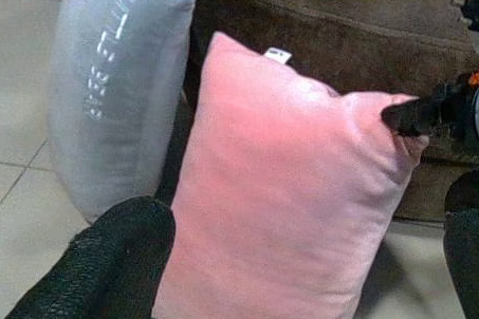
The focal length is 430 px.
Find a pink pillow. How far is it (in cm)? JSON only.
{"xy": [283, 241], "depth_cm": 44.5}
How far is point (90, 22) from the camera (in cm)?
48.0
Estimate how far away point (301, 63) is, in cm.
47.1
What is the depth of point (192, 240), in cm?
49.3
